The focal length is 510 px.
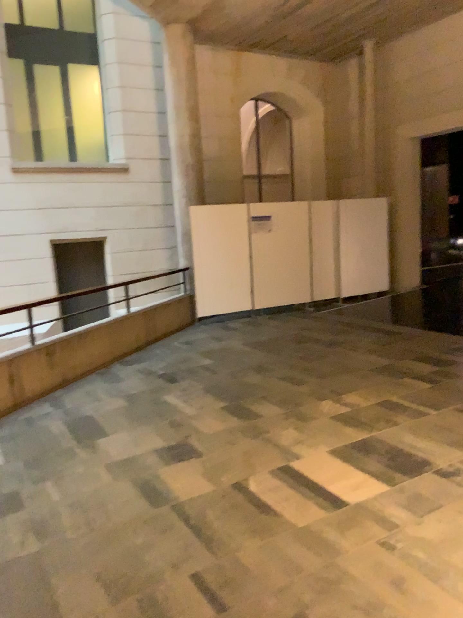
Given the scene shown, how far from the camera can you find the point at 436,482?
302 centimetres

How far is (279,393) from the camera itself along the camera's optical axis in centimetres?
472

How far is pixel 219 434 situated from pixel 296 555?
1536 millimetres

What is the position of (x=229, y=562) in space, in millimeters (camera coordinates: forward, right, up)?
(2404, -16, -1201)

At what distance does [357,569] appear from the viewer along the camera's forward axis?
2305mm

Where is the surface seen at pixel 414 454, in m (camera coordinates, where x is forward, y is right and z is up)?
(3.38, 1.21, -0.97)

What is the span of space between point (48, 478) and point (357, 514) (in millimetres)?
1982

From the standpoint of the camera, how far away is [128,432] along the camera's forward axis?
4027 millimetres

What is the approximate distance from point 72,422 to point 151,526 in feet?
6.01

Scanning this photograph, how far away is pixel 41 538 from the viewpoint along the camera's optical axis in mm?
2699

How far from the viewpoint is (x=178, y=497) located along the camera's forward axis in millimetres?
3012

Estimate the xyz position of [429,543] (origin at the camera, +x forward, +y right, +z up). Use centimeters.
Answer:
(246, 95, -114)

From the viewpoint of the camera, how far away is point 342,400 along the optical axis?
441 cm

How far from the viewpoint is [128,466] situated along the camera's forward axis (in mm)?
3455

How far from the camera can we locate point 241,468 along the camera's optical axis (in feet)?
10.9

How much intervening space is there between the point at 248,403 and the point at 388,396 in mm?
1220
